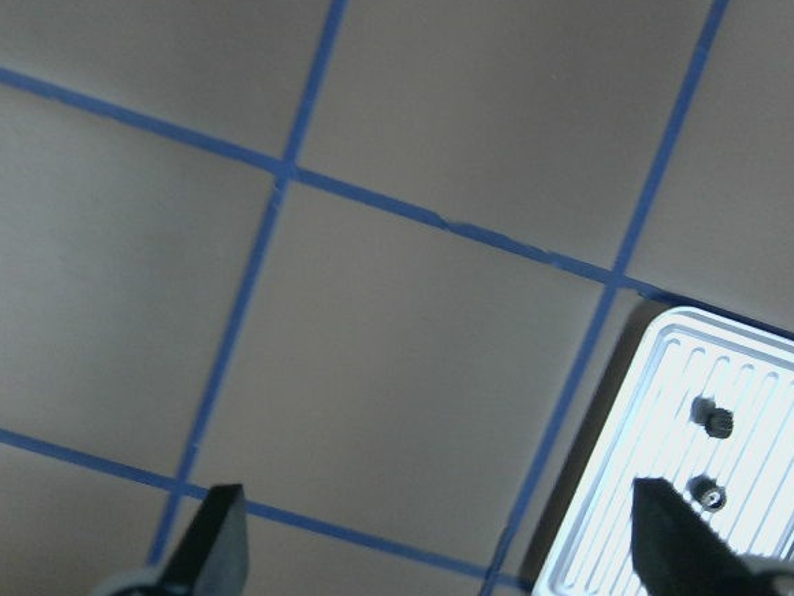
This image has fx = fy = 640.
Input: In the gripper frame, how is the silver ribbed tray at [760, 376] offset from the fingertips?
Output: 25.7 centimetres right / 5.4 centimetres down / 29.7 centimetres forward.
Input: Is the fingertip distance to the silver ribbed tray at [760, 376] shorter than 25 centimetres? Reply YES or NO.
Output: NO.
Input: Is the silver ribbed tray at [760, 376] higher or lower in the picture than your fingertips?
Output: Higher.
